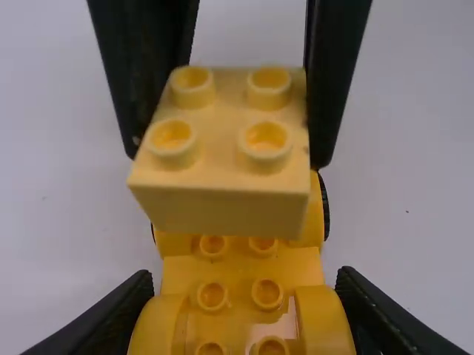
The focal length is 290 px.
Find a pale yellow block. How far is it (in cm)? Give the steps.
Location: (215, 192)
Edges: (137, 154), (307, 154)
Apparent size = 307 - 137 = 170 px
True size ≈ 3.0 cm
Distance = focal length * true size / apparent size = 290 * 3.0 / 170 = 5.1 cm
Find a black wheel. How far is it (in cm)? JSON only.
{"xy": [328, 225], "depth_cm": 9.8}
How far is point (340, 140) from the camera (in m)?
0.151
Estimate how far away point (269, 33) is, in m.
0.211
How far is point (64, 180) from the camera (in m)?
0.138
